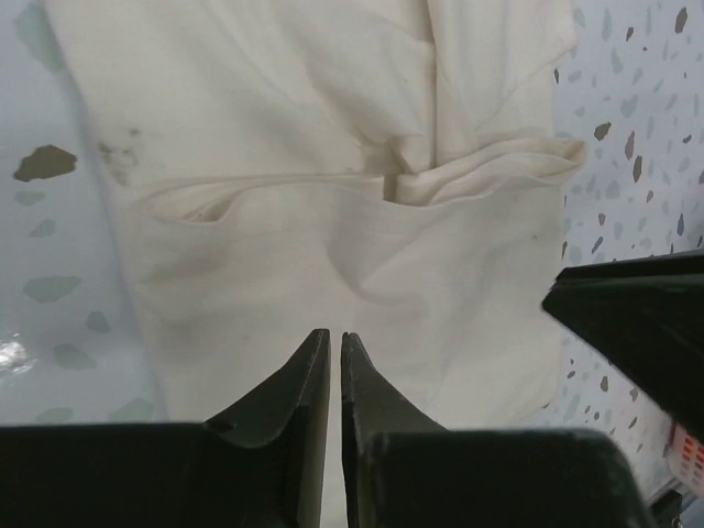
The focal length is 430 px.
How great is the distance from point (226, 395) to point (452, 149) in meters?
0.17

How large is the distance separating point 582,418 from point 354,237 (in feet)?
0.99

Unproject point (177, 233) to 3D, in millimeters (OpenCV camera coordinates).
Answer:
(-74, -14, 174)

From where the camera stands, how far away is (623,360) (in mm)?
165

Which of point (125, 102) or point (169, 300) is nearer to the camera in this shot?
point (125, 102)

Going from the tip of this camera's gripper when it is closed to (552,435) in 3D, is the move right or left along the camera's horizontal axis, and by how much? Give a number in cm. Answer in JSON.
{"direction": "right", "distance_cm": 2.4}

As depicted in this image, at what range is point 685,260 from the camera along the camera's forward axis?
15.8 centimetres

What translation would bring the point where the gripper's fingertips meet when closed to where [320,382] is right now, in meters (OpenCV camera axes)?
(-0.001, 0.002, -0.048)

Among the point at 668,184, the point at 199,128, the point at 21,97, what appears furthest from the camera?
the point at 668,184

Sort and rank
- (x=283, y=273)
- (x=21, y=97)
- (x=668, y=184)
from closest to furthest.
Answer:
(x=21, y=97) → (x=283, y=273) → (x=668, y=184)

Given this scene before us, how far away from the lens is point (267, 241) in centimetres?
19.2

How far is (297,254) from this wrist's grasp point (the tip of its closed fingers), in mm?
64

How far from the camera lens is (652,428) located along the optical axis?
458 millimetres

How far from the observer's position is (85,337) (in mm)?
166

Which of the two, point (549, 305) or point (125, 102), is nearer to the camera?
point (125, 102)

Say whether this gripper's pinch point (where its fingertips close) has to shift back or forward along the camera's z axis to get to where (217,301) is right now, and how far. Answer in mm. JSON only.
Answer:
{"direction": "forward", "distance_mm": 41}

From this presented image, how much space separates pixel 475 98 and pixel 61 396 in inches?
9.54

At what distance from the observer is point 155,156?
0.16 m

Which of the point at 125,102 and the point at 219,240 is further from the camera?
the point at 219,240

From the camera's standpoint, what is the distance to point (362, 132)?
0.21 metres

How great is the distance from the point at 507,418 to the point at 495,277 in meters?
0.11

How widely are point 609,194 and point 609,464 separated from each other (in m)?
0.34

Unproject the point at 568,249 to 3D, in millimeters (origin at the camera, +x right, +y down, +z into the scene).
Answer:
(153, -14, 312)

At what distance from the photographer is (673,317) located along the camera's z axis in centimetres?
15.3

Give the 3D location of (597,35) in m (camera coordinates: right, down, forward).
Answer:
(0.157, -0.152, 0.279)

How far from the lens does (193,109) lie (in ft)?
0.55

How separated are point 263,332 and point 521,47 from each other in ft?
0.70
